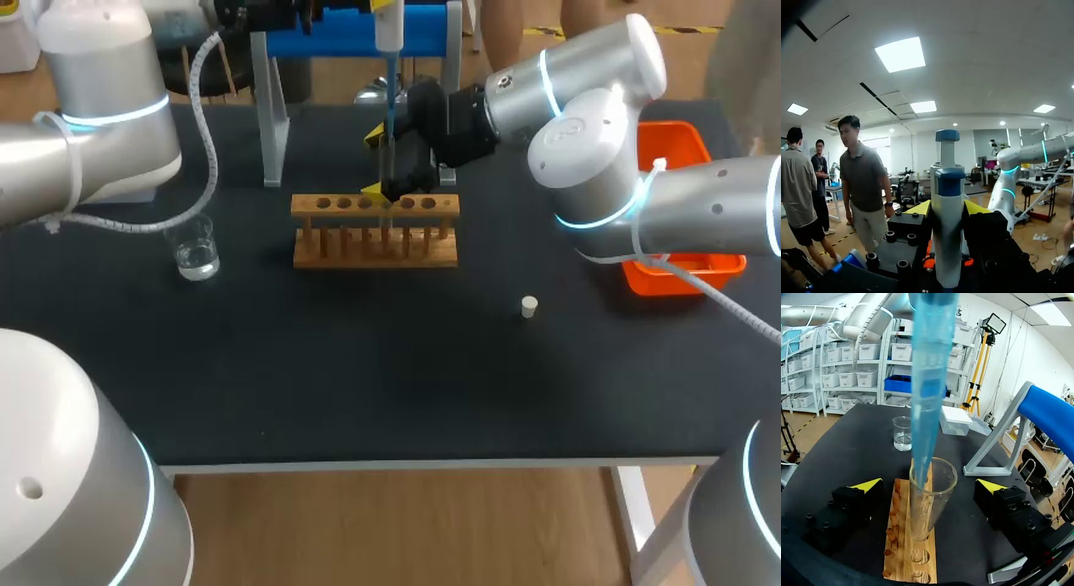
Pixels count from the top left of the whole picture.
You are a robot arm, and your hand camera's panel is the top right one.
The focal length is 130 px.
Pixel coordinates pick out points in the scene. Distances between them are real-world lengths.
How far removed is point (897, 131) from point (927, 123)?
1.35 meters

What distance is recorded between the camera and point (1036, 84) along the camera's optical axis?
1.70m

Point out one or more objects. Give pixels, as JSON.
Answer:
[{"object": "white pipette", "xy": [947, 213]}]

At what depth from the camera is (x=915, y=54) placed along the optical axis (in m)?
1.38

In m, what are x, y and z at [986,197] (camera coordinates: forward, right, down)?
(3.586, 1.858, 1.609)

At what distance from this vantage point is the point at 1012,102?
275.3 centimetres

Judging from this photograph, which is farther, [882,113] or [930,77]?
[882,113]

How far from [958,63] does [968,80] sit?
55.0cm

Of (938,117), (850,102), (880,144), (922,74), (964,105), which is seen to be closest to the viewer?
(922,74)

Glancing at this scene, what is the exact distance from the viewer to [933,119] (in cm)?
395.5

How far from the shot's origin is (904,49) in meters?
1.27

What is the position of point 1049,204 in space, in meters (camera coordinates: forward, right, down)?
(1.786, 2.803, 1.355)

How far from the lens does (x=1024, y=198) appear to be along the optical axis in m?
2.69

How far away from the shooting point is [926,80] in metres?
2.12

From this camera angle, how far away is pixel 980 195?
165.9 centimetres

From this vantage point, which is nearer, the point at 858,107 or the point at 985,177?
the point at 858,107

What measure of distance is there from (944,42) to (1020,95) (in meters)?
2.32

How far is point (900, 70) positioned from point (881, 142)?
4.31m
